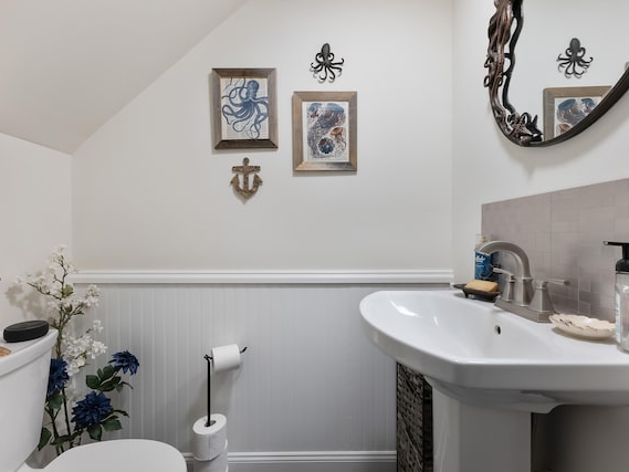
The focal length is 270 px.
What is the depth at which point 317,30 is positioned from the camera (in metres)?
1.18

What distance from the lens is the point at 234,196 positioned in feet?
3.96

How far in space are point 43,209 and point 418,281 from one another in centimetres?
161

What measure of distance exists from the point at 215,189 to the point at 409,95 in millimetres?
977

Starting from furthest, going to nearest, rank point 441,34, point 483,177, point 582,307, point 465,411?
point 441,34 > point 483,177 > point 582,307 > point 465,411

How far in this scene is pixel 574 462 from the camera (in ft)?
1.98

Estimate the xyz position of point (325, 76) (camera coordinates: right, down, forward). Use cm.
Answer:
(5, -71, 118)

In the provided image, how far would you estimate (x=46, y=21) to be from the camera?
83 cm

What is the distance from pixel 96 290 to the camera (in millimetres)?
1128

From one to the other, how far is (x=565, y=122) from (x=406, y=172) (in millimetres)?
582

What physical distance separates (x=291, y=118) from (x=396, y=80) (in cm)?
50

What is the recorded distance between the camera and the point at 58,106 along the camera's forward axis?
3.42ft

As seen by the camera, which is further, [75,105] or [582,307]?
[75,105]

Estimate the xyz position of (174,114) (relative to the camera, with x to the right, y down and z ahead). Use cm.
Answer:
(-64, -55, 121)

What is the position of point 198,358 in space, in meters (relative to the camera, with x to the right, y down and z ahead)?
(-0.52, 0.55, 1.19)

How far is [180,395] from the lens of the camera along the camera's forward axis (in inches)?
46.8

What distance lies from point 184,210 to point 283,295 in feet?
1.95

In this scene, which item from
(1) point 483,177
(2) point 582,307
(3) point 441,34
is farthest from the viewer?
(3) point 441,34

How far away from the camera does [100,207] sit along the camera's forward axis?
4.00 feet

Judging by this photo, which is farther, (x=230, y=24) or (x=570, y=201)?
(x=230, y=24)

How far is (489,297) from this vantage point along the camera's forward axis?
80cm

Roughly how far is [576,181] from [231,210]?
3.82 feet

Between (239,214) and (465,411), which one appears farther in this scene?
(239,214)
